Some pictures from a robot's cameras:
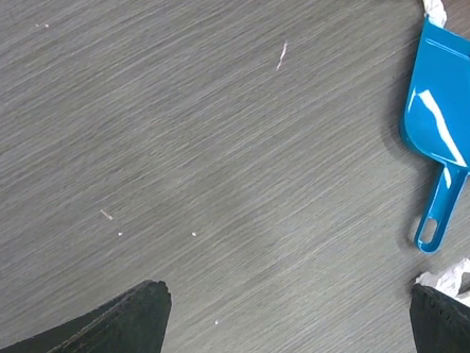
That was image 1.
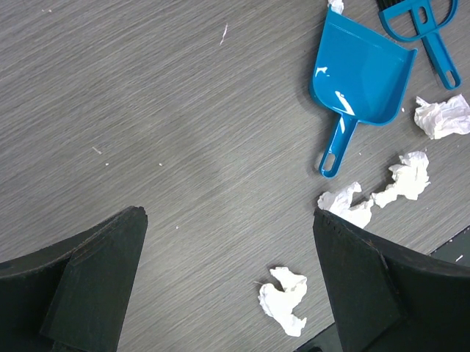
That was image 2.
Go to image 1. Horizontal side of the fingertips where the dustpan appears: right
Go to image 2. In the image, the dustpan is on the right.
